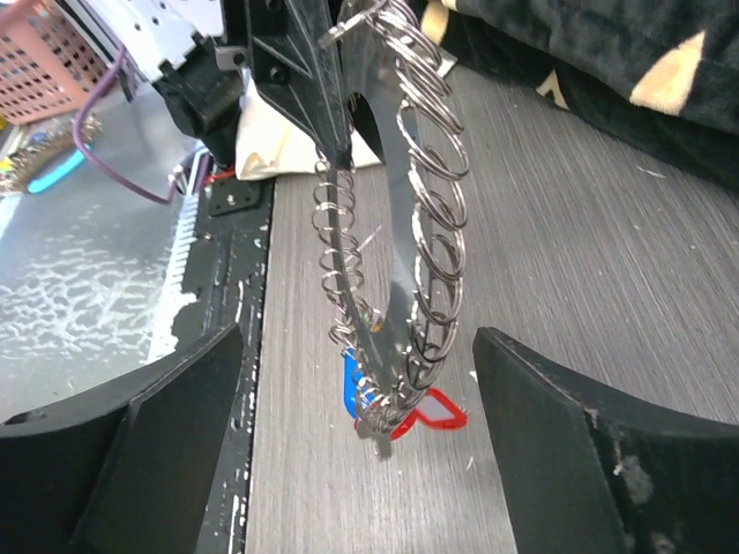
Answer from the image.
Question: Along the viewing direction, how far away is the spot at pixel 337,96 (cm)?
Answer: Depth: 16.6 centimetres.

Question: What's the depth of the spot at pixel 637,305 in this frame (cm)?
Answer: About 34.1 centimetres.

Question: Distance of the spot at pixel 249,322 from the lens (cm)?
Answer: Close to 45.1 centimetres.

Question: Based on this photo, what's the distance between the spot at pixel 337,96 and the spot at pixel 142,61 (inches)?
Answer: Just about 15.2 inches.

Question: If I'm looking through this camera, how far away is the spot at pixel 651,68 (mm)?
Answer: Roughly 315 millimetres.

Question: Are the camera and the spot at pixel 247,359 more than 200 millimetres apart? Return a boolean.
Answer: True

